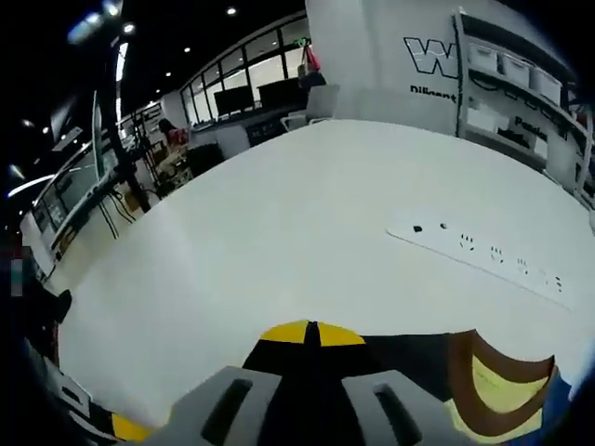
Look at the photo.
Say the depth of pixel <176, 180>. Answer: 2.595 metres
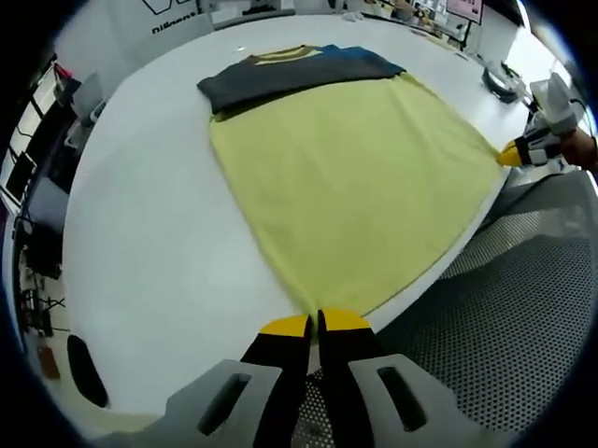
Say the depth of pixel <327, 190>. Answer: 0.157 metres
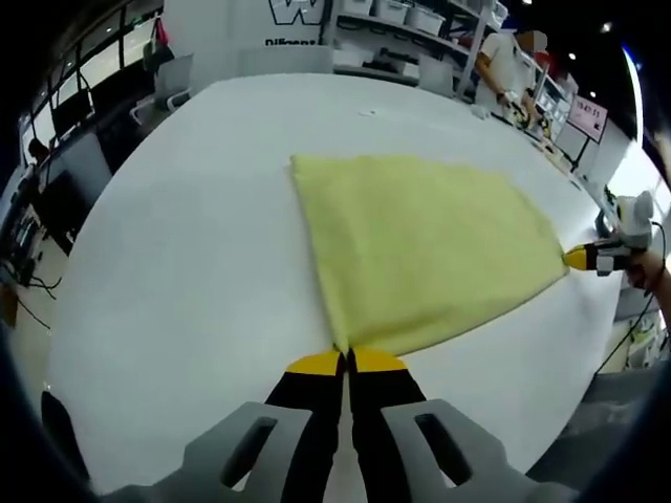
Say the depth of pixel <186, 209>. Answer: 0.178 metres
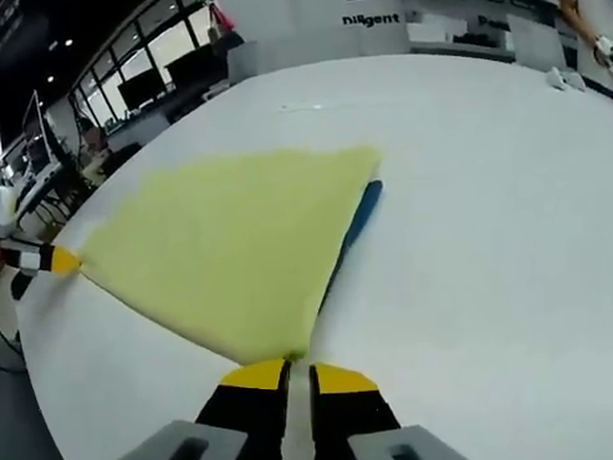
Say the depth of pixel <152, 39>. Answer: 2.694 metres
